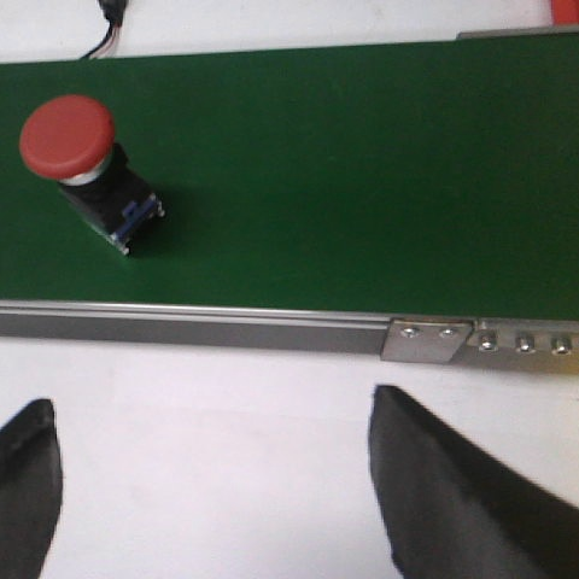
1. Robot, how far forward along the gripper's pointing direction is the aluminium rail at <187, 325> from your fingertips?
The aluminium rail at <187, 325> is 16.8 cm ahead.
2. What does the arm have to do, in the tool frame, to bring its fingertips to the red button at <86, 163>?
Go 4.7 cm left, 3.4 cm up and 11.6 cm forward.
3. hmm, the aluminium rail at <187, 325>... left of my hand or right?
The answer is left.
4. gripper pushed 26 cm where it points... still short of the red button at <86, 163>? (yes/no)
No
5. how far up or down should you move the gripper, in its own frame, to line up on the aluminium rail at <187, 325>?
Shift 5.5 cm down.
